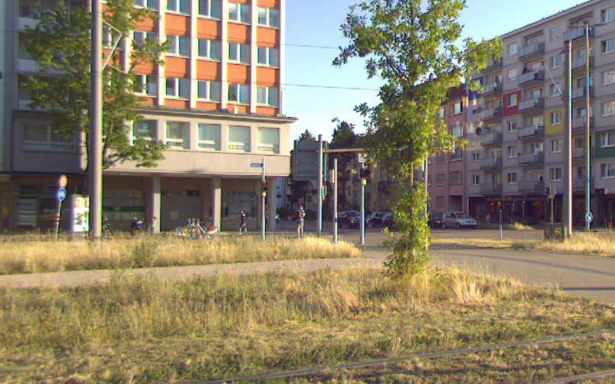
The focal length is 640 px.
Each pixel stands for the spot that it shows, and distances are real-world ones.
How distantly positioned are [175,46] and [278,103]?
25.8 feet

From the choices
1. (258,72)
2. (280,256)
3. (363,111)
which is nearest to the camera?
(363,111)

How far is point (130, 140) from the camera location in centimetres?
4014

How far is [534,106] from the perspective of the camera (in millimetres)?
65830

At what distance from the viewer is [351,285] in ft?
36.8

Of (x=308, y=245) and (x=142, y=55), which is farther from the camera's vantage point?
(x=142, y=55)

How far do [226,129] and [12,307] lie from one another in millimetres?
38321

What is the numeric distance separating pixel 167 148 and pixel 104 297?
3666cm

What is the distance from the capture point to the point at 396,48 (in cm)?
1037

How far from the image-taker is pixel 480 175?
75.3 m

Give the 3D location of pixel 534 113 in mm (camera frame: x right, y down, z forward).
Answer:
(24418, -8223, 66624)

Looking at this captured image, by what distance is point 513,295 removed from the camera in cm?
982

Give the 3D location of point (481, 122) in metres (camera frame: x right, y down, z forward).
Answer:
(20.78, -8.07, 75.24)

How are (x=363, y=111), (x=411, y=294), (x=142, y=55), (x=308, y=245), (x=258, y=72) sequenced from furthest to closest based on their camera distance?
1. (x=258, y=72)
2. (x=142, y=55)
3. (x=308, y=245)
4. (x=363, y=111)
5. (x=411, y=294)

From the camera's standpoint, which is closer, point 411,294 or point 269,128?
point 411,294

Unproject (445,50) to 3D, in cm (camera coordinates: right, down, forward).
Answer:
(214, -213, 986)

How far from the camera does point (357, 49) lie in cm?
1009

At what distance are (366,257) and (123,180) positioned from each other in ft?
130

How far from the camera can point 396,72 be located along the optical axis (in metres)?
10.1

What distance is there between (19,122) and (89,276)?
134ft

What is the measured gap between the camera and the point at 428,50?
34.4 feet

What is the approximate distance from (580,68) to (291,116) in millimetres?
29829

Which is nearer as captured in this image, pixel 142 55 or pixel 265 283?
pixel 265 283
